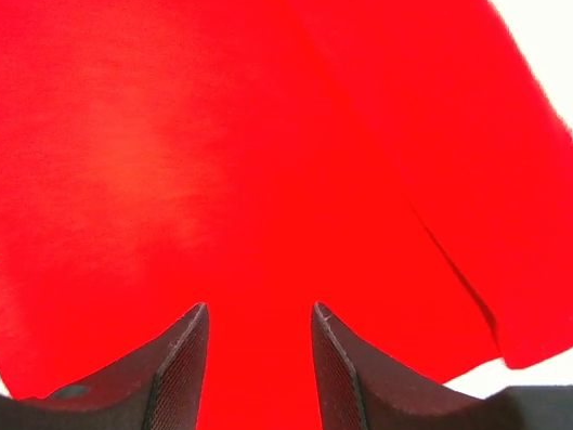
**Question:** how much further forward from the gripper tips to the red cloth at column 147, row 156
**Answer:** 5.0 in

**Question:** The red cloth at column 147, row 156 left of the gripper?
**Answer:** Yes

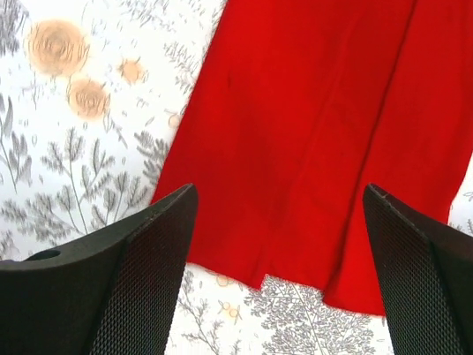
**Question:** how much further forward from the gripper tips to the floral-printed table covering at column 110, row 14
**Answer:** 6.1 in

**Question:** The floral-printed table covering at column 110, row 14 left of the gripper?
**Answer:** Yes

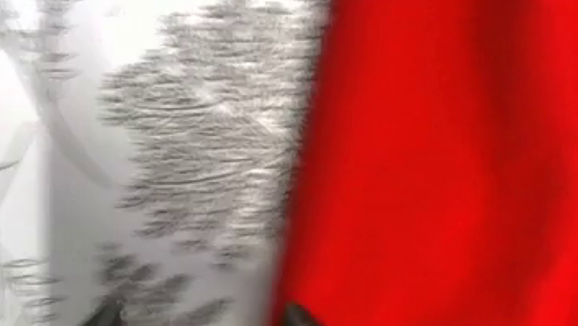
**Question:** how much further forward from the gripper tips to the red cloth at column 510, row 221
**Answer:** 0.9 in

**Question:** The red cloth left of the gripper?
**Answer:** No

